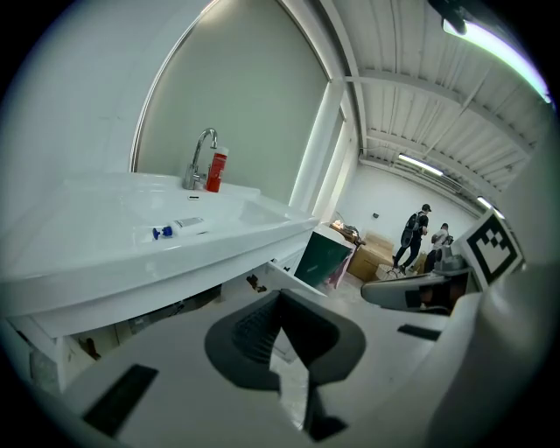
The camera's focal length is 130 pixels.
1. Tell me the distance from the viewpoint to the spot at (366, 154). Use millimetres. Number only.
3602
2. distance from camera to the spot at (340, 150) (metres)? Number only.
2.434
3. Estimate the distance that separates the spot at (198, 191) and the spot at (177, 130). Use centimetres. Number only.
35.7
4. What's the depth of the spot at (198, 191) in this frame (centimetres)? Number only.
50.8
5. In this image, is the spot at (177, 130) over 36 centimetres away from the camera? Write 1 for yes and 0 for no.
1
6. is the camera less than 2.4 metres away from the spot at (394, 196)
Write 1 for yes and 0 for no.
0
